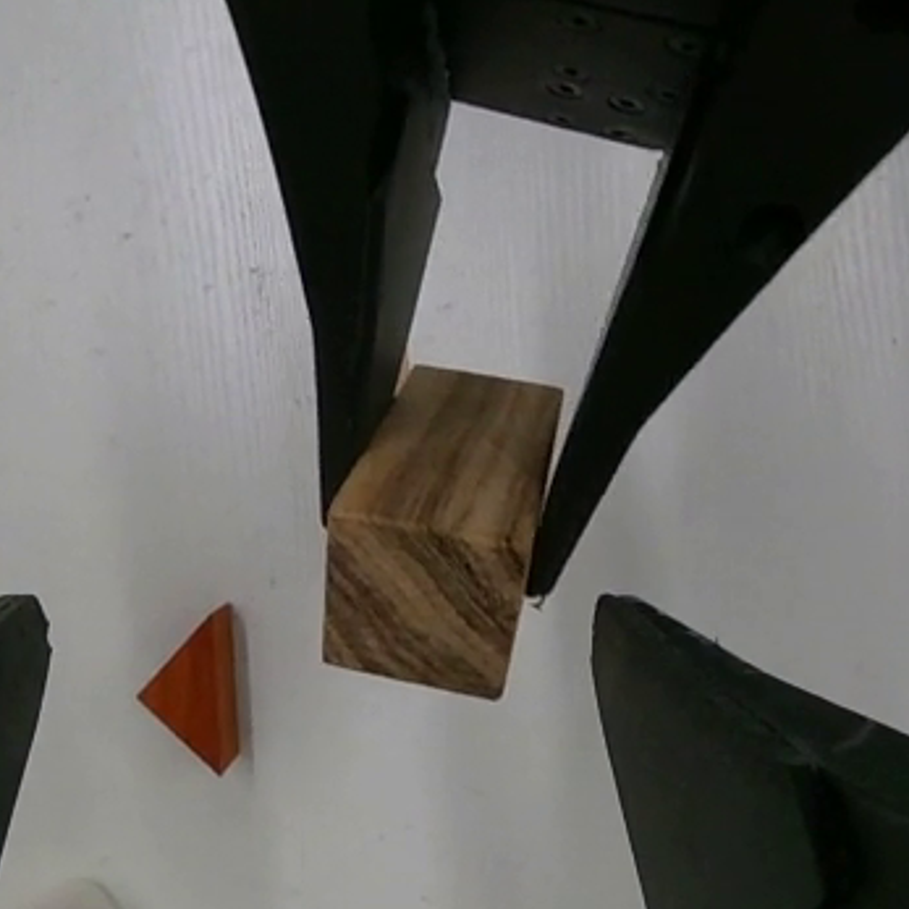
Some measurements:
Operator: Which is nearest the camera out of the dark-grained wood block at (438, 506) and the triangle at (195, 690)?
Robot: The dark-grained wood block
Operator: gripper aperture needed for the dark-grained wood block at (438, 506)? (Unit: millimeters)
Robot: 30 millimeters
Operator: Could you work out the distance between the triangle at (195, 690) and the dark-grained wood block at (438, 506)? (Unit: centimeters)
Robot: 22.9 centimeters
